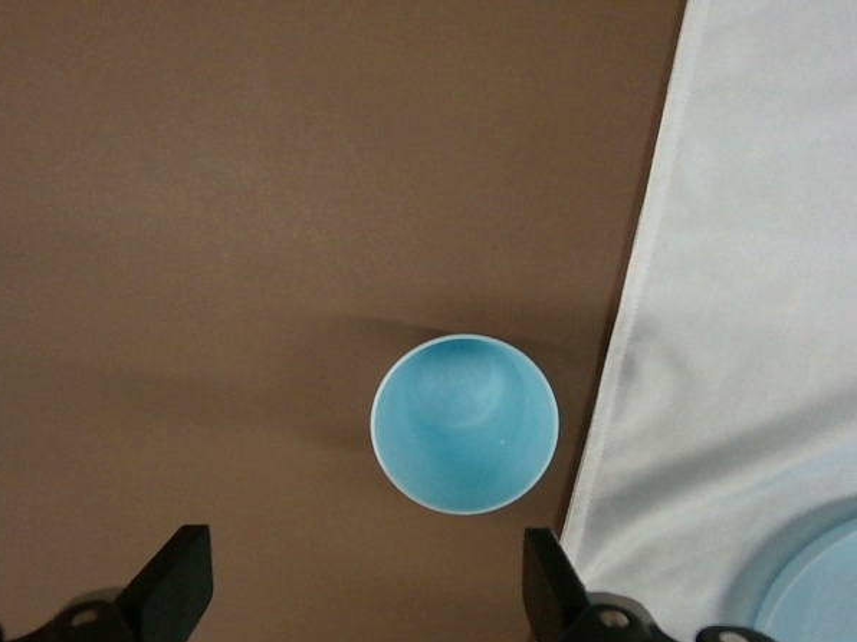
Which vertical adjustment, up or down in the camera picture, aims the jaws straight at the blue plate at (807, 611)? down
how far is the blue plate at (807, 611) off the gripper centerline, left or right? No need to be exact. 24 cm right
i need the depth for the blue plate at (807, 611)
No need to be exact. 32 cm
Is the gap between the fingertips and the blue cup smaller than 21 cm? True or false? true
